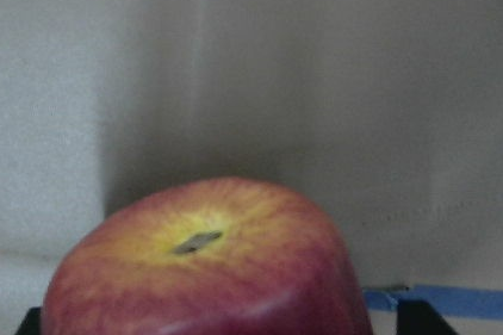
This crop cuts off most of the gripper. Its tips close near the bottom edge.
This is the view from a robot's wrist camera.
TCP correction for the red apple at pixel [213, 291] (millimetres; positive means left and up): (6, 32)
